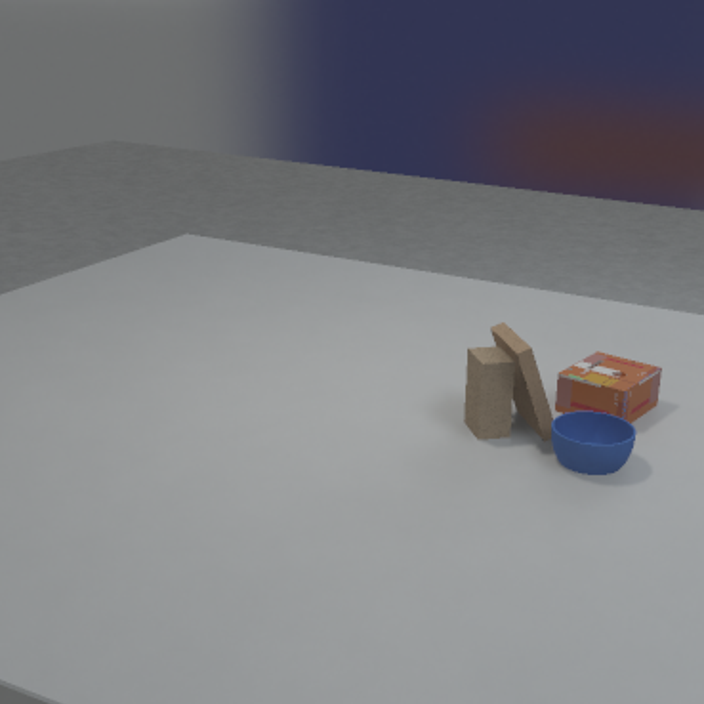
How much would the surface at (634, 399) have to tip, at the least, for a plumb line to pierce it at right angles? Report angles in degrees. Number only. 89
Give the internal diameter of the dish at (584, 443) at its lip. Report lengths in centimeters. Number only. 7.8
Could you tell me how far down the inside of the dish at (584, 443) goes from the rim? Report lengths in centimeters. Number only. 3.0
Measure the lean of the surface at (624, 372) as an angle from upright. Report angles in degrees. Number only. 88
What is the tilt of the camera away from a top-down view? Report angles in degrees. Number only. 70
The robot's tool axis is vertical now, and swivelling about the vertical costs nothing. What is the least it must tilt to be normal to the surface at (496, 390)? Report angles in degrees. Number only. 90
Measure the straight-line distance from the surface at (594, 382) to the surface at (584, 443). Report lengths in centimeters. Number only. 13.9
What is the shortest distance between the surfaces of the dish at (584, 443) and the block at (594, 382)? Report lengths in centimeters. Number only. 4.7
